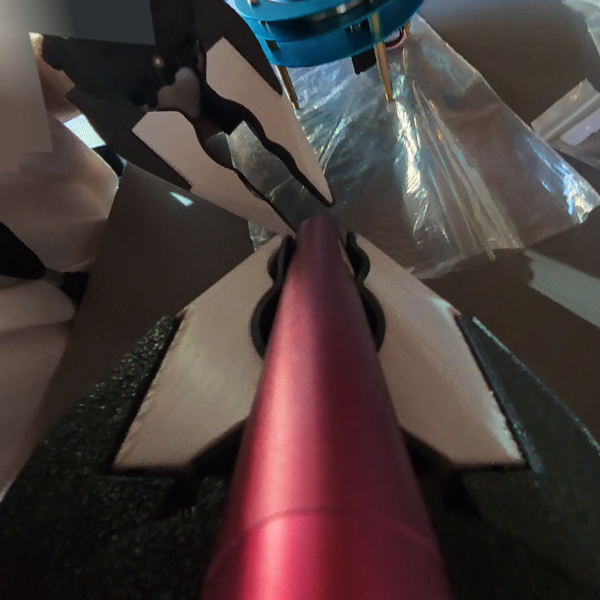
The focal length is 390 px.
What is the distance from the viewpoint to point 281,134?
0.206 m

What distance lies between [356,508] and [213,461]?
3.0 centimetres

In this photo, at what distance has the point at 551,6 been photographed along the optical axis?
0.795 ft

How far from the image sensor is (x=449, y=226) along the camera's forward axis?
19.9cm

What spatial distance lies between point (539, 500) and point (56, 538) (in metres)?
0.069

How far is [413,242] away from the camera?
0.663 ft

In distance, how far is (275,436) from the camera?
0.054m

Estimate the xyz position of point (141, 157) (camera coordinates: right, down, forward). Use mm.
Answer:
(-81, -73, 201)

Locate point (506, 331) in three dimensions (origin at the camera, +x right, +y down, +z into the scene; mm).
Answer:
(91, 14, 166)

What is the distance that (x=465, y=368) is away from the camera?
7.9 cm

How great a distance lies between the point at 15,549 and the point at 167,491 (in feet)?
0.064

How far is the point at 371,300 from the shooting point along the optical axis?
0.321 ft

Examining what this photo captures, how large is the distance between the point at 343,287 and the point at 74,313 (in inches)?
9.52

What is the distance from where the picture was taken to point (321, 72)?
29.9 cm

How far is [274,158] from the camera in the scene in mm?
271

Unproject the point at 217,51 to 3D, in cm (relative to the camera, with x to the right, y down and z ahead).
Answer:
(-4.2, -12.8, 19.6)
